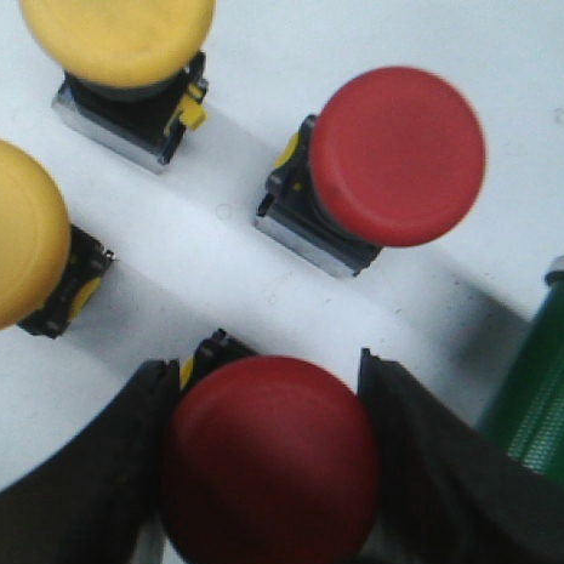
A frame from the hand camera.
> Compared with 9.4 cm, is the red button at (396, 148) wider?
no
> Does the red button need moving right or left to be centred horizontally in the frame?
left
